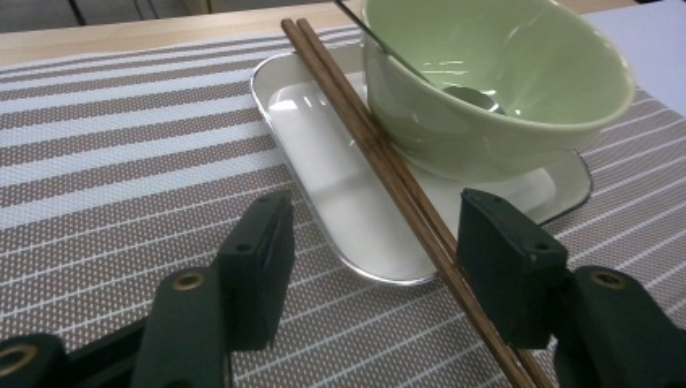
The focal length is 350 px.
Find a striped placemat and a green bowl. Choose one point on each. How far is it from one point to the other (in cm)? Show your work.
Striped placemat: at (141, 157), depth ≈ 16.9 cm
Green bowl: at (515, 49), depth ≈ 19.8 cm
Gap in the image plane ≈ 20.5 cm
Depth gap = 19.8 - 16.9 = 2.9 cm
Distance = √(gap in the image plane² + depth gap²) = √(20.5² + 2.9²) = 20.7 cm
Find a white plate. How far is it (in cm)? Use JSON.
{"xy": [372, 238], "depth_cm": 15.9}
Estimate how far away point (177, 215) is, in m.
0.154
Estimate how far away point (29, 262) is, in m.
0.134
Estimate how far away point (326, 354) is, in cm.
13.0
